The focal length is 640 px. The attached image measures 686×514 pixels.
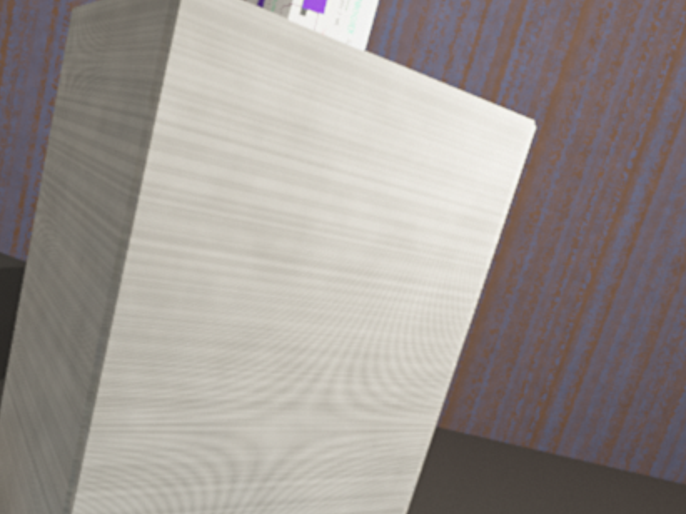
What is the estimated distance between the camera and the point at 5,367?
2.437 metres

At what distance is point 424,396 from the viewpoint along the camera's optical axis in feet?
1.766

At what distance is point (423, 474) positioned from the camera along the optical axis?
2.746 metres

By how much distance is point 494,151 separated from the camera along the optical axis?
50.9 cm

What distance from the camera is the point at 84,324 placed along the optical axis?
0.398m

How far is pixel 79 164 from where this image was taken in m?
0.459

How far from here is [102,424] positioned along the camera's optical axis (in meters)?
0.377

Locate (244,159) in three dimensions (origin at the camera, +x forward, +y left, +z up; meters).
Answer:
(0.389, 0.060, 0.059)

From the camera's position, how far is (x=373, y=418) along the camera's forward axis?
1.674 feet

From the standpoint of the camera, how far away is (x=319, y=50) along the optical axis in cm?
40.0
